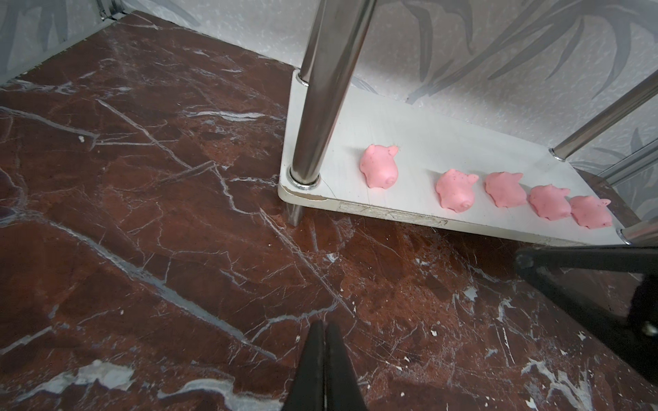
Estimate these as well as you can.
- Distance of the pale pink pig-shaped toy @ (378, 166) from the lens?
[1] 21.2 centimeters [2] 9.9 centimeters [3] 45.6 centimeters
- [1]
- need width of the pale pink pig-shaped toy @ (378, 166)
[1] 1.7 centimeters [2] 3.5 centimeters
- [2]
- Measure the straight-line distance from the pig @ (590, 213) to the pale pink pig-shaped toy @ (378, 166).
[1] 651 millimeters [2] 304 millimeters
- [2]
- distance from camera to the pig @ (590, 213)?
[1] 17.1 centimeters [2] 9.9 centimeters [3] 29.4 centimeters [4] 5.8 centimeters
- [3]
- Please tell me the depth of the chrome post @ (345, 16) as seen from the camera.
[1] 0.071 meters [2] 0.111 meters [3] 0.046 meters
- [2]
